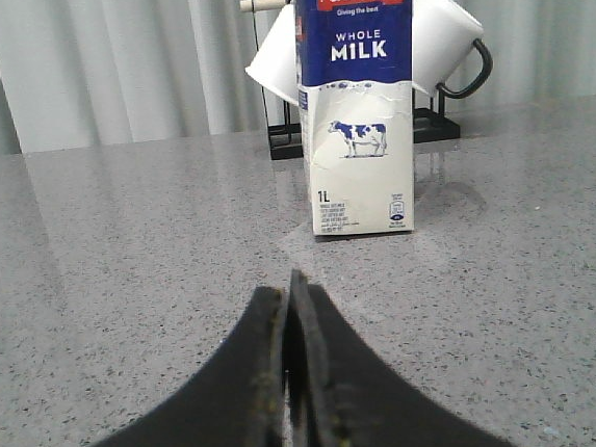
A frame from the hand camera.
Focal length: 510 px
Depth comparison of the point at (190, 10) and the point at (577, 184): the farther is the point at (190, 10).
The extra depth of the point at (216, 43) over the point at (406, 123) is 384 millimetres.
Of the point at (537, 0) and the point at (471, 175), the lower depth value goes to the point at (471, 175).
